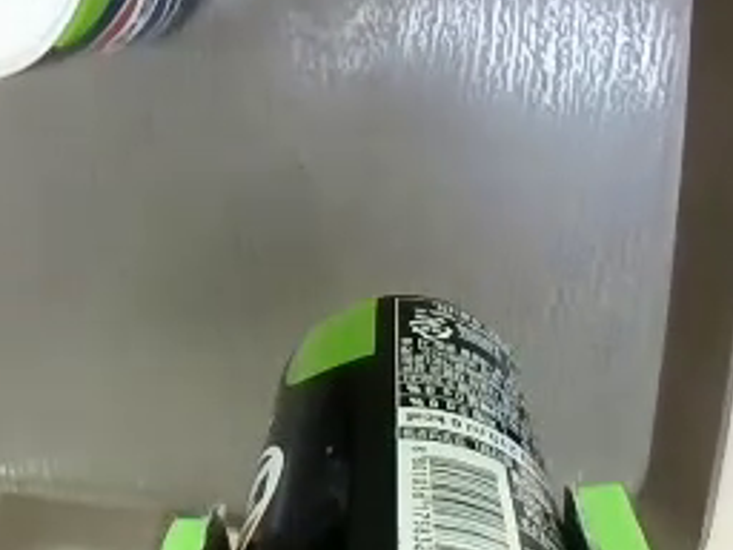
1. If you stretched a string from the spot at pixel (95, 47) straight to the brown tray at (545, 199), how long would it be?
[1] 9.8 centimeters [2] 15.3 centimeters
2
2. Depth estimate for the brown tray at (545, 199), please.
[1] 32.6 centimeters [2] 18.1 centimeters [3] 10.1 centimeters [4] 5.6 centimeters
1
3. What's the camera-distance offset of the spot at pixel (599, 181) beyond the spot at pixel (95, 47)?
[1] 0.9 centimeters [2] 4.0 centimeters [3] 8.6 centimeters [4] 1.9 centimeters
3
